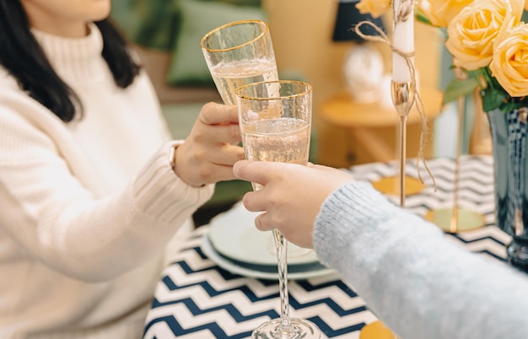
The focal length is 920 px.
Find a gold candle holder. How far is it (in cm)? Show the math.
Position in the image: (402, 110)
Endpoints: (402, 205), (404, 82)
Span in pixels = √((404 - 402)² + (205 - 82)²) = 123 px
True span ≈ 19.6 cm
Distance = focal length · true span / span in pixels = 920 · 19.6 / 123 = 146.6 cm
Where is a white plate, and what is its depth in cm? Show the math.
Position in the image: (258, 273)
Endpoints: (204, 253), (336, 275)
Span in pixels = √((336 - 204)² + (275 - 253)²) = 134 px
True span ≈ 24.9 cm
Distance = focal length · true span / span in pixels = 920 · 24.9 / 134 = 171.0 cm
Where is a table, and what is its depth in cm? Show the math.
Position in the image: (313, 298)
Endpoints: (146, 330), (492, 199)
Span in pixels = √((492 - 146)² + (330 - 199)²) = 370 px
True span ≈ 66.8 cm
Distance = focal length · true span / span in pixels = 920 · 66.8 / 370 = 166.1 cm
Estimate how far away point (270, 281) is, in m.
1.701
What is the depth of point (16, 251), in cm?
185.8
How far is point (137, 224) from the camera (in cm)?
171.3
